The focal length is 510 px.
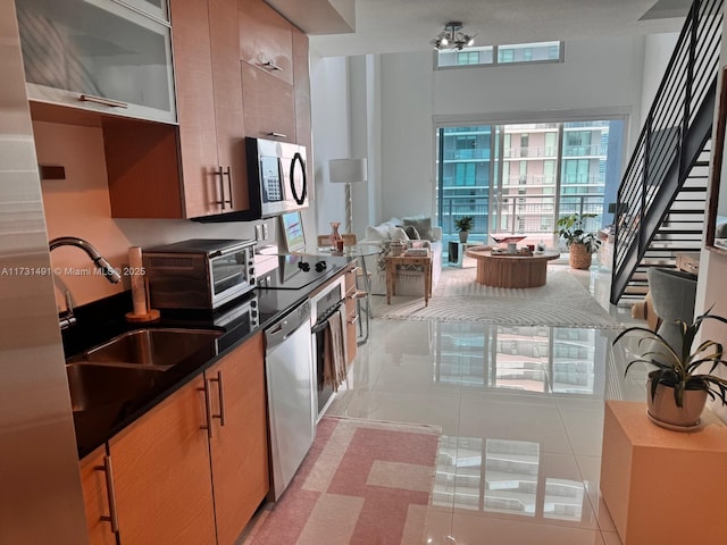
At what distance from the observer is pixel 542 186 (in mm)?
8891

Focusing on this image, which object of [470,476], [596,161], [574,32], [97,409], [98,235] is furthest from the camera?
[596,161]

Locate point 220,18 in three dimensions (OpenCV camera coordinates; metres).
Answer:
(-0.63, -1.13, 2.26)

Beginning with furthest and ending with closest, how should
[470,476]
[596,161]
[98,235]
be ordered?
[596,161] > [470,476] > [98,235]

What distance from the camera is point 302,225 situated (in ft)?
15.5

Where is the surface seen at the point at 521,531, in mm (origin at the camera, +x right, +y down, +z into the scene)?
(655, 1073, 2098)

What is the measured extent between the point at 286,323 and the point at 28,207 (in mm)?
1484

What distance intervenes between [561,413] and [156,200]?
8.38ft

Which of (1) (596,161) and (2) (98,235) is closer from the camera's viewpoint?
(2) (98,235)

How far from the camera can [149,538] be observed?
136 centimetres

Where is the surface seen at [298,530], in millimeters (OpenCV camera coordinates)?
(-273, 1078, 2117)

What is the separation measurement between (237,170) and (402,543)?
1817 millimetres

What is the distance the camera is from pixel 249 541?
205cm

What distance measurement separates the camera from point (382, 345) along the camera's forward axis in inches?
172

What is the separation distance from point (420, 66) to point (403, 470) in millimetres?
7584

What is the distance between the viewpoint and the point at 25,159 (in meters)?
0.79

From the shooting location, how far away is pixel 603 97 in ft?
26.8

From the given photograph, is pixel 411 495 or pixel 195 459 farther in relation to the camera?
pixel 411 495

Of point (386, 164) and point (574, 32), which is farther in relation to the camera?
point (386, 164)

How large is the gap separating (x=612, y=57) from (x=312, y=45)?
5.45 metres

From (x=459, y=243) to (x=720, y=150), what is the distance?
6063 millimetres

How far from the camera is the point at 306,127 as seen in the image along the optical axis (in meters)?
3.40

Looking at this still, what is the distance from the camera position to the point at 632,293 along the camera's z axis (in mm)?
5766
